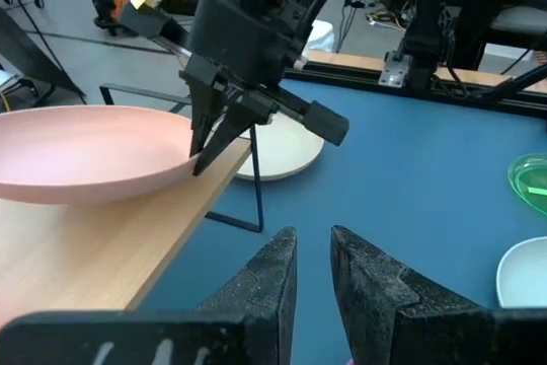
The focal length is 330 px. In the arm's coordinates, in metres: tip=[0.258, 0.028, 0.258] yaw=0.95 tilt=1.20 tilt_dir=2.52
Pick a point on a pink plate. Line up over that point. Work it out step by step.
Pink plate: at (72, 152)
Where the gripper would land: below the image
Offset right in the image ≈ -0.204 m
Offset up in the image ≈ 0.169 m
Image right, in the arm's axes = (cos(yaw), sin(yaw)) = (cos(0.95), sin(0.95)) = (0.582, 0.813)
Image up, in the arm's axes = (-sin(yaw), cos(yaw)) = (-0.813, 0.582)
Move = offset right * image right + offset up * image up = -0.204 * (0.582, 0.813) + 0.169 * (-0.813, 0.582) = (-0.256, -0.067) m
New position = tip + move = (0.258, 0.028) + (-0.256, -0.067) = (0.002, -0.039) m
Distance to move = sqrt((-0.256)^2 + (-0.067)^2) = 0.265 m
Lined up before moving (within 0.02 m)? 0.265 >= 0.02, so no
